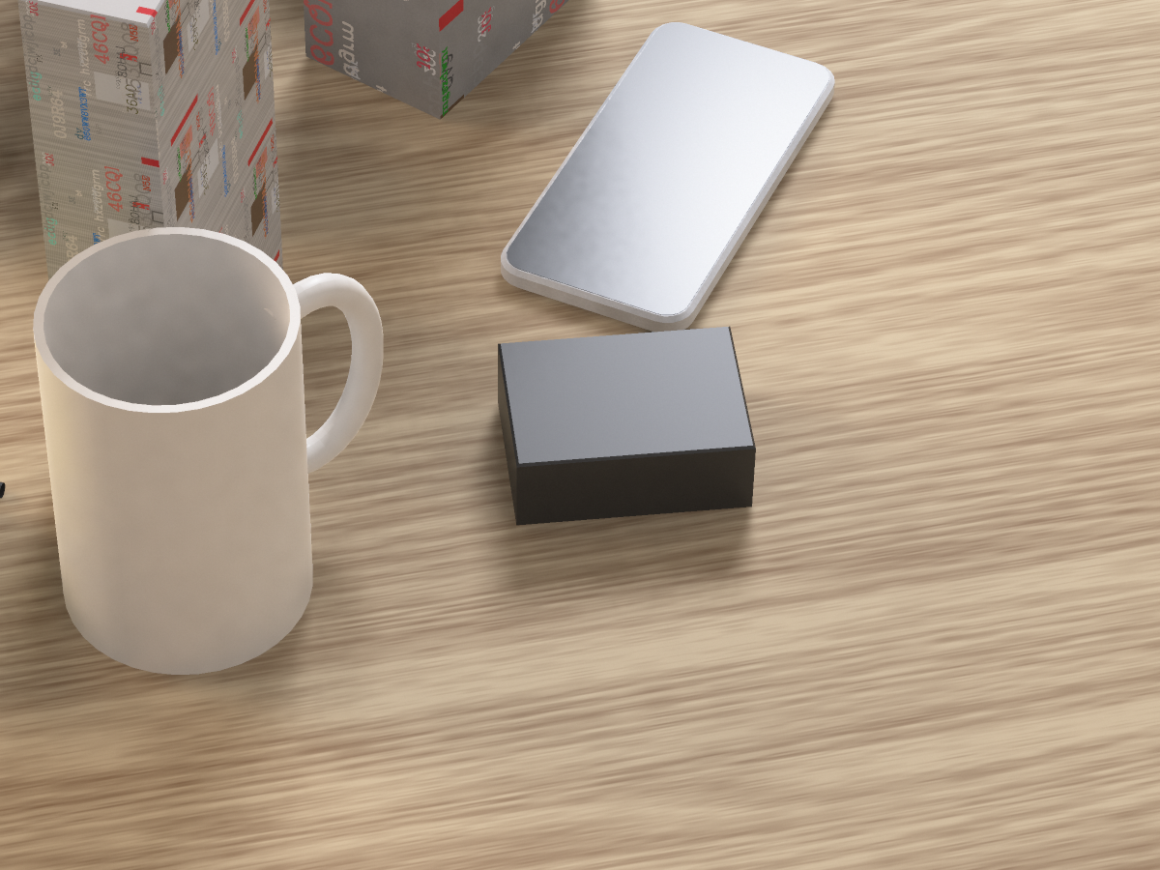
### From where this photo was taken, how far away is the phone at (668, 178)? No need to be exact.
1.4 metres

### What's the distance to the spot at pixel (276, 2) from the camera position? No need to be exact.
1.5 metres

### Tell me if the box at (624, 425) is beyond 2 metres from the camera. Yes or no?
no

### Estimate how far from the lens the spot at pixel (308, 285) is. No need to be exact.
1.2 metres

